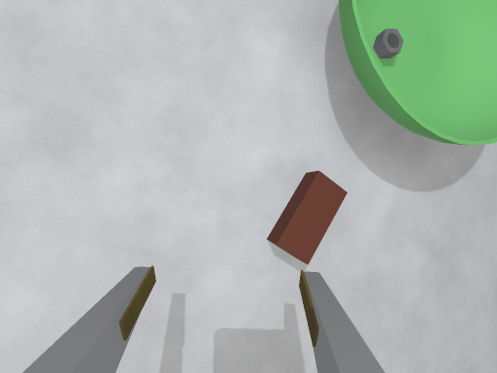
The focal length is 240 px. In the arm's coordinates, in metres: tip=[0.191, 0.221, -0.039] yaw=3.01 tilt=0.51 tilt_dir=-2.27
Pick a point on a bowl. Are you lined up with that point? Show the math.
Bowl: pixel (429, 64)
Where the gripper would land: (210, 247)
Error right in the image ≈ 0.194 m
Error up in the image ≈ 0.161 m
Image right, in the arm's axes = (cos(yaw), sin(yaw)) = (cos(3.01), sin(3.01)) = (-0.991, 0.131)
Image up, in the arm's axes = (-sin(yaw), cos(yaw)) = (-0.131, -0.991)
Move = error right · image right + error up · image up = 0.194 · (-0.991, 0.131) + 0.161 · (-0.131, -0.991) = (-0.213, -0.134) m
Target = tip + move = (0.191, 0.221) + (-0.213, -0.134) = (-0.022, 0.087) m
Length of the move = √((-0.213)² + (-0.134)²) = 0.252 m
Lined up (within 0.02 m)? 0.252 ≥ 0.02, so no
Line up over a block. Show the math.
Block: pixel (308, 216)
Where the gripper would land: (210, 247)
Error right in the image ≈ 0.064 m
Error up in the image ≈ 0.024 m
Image right, in the arm's axes = (cos(yaw), sin(yaw)) = (cos(3.01), sin(3.01)) = (-0.991, 0.131)
Image up, in the arm's axes = (-sin(yaw), cos(yaw)) = (-0.131, -0.991)
Move = error right · image right + error up · image up = 0.064 · (-0.991, 0.131) + 0.024 · (-0.131, -0.991) = (-0.067, -0.015) m
Target = tip + move = (0.191, 0.221) + (-0.067, -0.015) = (0.124, 0.206) m
Length of the move = √((-0.067)² + (-0.015)²) = 0.069 m
Lined up already (within 0.02 m)? 0.069 ≥ 0.02, so no
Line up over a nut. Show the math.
Nut: pixel (383, 47)
Where the gripper would land: (210, 247)
Error right in the image ≈ 0.133 m
Error up in the image ≈ 0.160 m
Image right, in the arm's axes = (cos(yaw), sin(yaw)) = (cos(3.01), sin(3.01)) = (-0.991, 0.131)
Image up, in the arm's axes = (-sin(yaw), cos(yaw)) = (-0.131, -0.991)
Move = error right · image right + error up · image up = 0.133 · (-0.991, 0.131) + 0.160 · (-0.131, -0.991) = (-0.153, -0.141) m
Target = tip + move = (0.191, 0.221) + (-0.153, -0.141) = (0.038, 0.080) m
Length of the move = √((-0.153)² + (-0.141)²) = 0.208 m
Lined up already (within 0.02 m)? 0.208 ≥ 0.02, so no
